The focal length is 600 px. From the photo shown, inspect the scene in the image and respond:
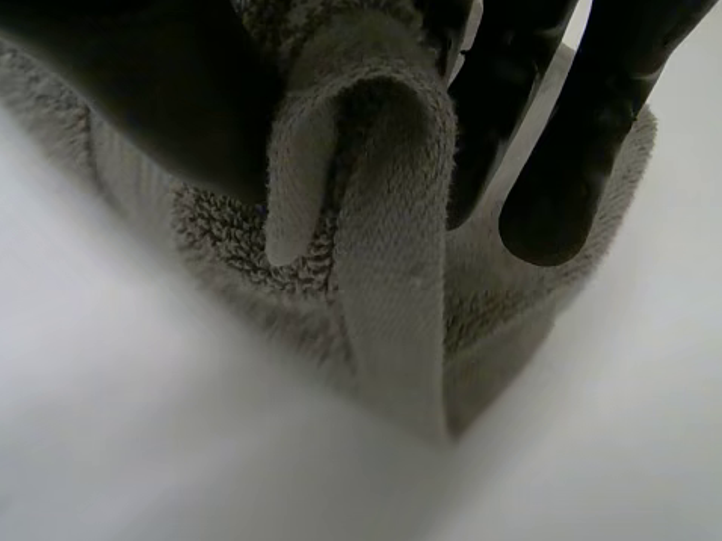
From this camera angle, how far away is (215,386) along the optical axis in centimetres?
17.5

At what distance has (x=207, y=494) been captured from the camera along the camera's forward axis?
0.532ft

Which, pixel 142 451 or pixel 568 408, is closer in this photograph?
pixel 142 451

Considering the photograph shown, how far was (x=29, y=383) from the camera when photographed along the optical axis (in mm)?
160

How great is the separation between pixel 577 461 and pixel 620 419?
1.14 inches

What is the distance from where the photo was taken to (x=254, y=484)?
0.554ft

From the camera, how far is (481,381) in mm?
215

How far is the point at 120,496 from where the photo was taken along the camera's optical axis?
154 millimetres

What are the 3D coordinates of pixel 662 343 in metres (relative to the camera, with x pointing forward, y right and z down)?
(0.252, 0.128, 0.031)

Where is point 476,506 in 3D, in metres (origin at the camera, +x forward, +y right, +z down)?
(0.190, 0.037, 0.075)

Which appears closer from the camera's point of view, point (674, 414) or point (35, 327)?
point (35, 327)

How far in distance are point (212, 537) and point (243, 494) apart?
0.014 m

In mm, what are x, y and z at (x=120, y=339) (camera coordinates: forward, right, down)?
(172, -70, 20)

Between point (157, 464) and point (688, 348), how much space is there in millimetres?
218

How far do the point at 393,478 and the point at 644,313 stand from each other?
142 mm

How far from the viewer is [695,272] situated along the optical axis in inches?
11.11

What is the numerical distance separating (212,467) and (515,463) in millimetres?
102

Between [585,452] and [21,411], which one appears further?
[585,452]

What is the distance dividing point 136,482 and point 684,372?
0.705 ft

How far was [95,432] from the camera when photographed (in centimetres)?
15.9

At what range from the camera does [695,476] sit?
0.730 feet
